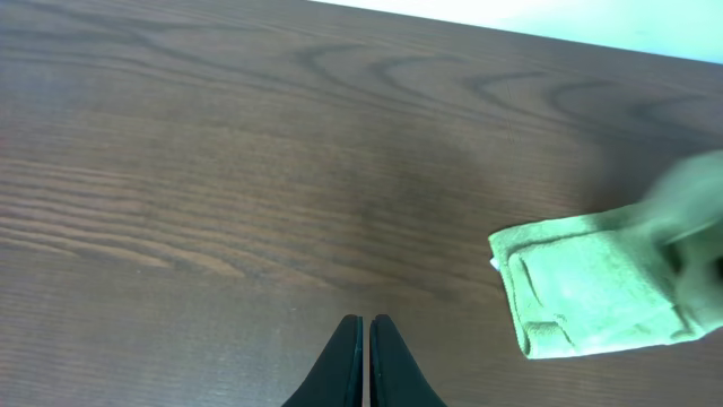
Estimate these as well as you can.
the spot at (59, 199) distance to camera - 31.3 cm.
the spot at (29, 249) distance to camera - 29.3 cm.
the spot at (356, 154) distance to camera - 36.3 cm.
the spot at (543, 40) distance to camera - 46.6 cm.
the spot at (689, 87) distance to camera - 45.6 cm.
